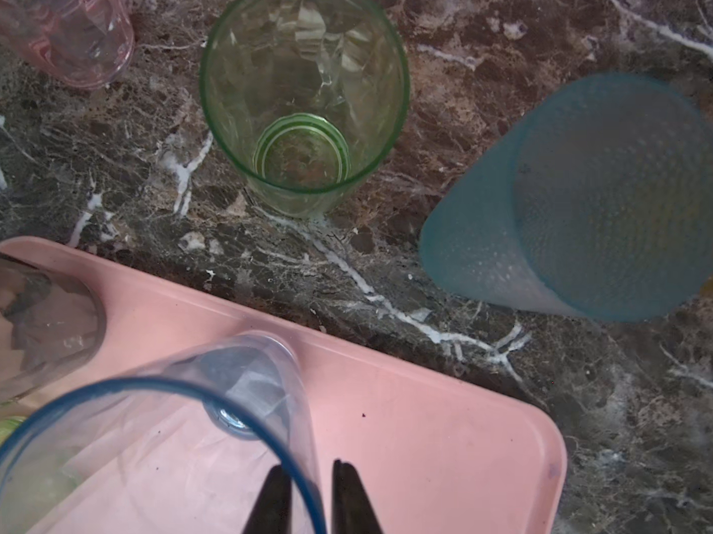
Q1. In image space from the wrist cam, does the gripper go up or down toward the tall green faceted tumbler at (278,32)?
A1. It's up.

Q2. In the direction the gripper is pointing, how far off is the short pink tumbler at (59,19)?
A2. The short pink tumbler at (59,19): 14.7 centimetres.

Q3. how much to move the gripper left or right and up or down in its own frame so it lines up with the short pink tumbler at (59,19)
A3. Shift 12.1 centimetres to the left and 12.4 centimetres up.

